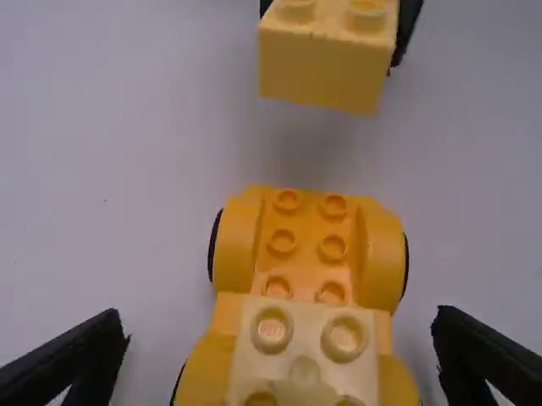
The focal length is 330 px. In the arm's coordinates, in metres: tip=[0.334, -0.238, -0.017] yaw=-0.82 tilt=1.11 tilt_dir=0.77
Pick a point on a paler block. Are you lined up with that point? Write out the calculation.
Paler block: pixel (305, 359)
Where the gripper would land, going straight down: (279, 326)
Gap right in the image ≈ 0.006 m
Gap up in the image ≈ -0.013 m
Image right, in the arm's axes = (cos(yaw), sin(yaw)) = (cos(-0.82), sin(-0.82)) = (0.682, -0.731)
Image up, in the arm's axes = (-sin(yaw), cos(yaw)) = (0.731, 0.682)
Move = gap right · image right + gap up · image up = 0.006 · (0.682, -0.731) + (-0.013) · (0.731, 0.682) = (-0.005, -0.013) m
Goal = tip + move = (0.334, -0.238) + (-0.005, -0.013) = (0.329, -0.251) m
Length of the move = √((-0.005)² + (-0.013)²) = 0.014 m
Lined up (within 0.02 m)? 0.014 < 0.02, so yes
